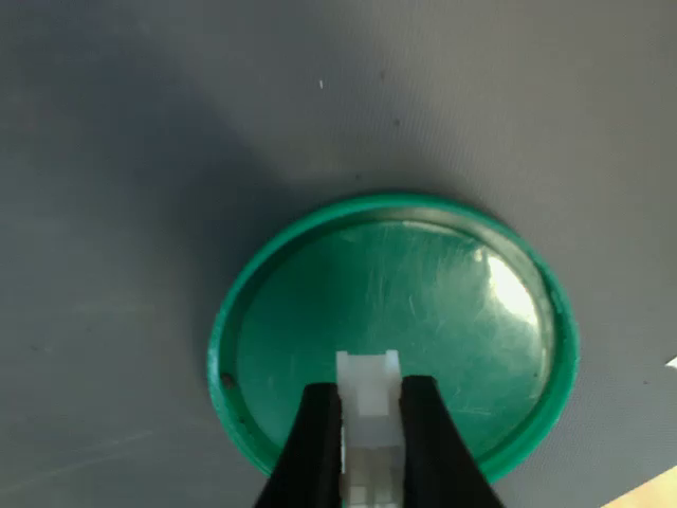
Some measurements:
Estimate the distance that separates the green lid at 443,307 and pixel 84,449. Tell me briefly.
=> About 3.9 in.
Estimate the distance that separates pixel 450,384 and pixel 433,326. Tell me briefly.
=> About 0.7 in.
Estimate the distance that separates pixel 629,297 and pixel 379,195. Tell me briefly.
=> About 2.7 in.
